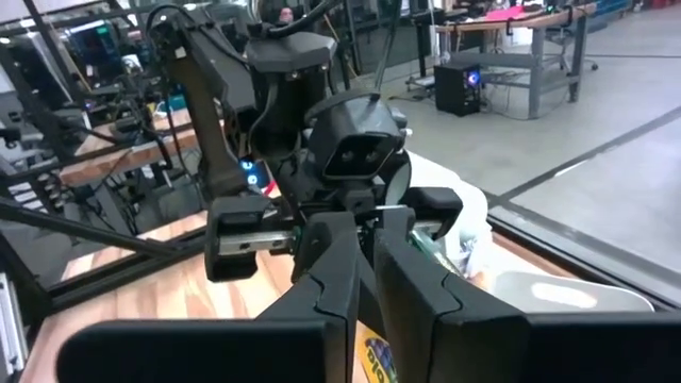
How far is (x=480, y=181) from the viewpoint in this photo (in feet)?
7.935

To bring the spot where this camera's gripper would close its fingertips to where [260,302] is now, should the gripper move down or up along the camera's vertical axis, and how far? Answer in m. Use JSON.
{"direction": "down", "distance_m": 0.158}

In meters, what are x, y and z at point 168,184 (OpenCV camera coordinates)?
(-1.294, -0.030, 2.620)

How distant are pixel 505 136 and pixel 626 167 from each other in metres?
0.922

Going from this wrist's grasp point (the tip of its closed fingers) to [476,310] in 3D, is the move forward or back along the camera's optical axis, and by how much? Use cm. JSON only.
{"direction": "back", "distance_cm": 4.9}

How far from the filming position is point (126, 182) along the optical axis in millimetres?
2978

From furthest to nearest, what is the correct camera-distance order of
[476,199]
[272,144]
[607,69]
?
[607,69] → [476,199] → [272,144]

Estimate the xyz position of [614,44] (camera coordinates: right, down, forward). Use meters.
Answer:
(3.558, -1.866, 4.435)

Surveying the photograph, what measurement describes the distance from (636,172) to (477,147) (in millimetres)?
1067

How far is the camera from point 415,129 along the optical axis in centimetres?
357.2

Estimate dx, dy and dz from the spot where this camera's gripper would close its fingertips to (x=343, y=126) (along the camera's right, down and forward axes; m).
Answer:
(-0.008, -0.056, 0.097)

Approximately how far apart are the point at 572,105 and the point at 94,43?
13.951 feet

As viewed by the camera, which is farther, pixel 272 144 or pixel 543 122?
pixel 543 122

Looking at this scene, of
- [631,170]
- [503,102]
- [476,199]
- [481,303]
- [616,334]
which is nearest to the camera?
[616,334]

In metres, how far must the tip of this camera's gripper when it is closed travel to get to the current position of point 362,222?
0.133

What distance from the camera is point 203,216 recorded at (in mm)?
815

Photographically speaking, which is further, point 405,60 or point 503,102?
point 405,60

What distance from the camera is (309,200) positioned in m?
0.237

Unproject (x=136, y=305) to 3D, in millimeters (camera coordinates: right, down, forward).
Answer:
(-343, 199, 583)

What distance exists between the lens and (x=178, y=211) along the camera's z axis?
8.530ft

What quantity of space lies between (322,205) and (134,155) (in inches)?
59.47

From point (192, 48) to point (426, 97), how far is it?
14.232 ft

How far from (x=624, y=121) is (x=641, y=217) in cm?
139.4

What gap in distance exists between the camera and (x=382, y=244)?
9.6 centimetres

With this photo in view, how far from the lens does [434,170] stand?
45.6 centimetres

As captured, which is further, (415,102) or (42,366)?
(415,102)

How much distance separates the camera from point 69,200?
5.202 ft
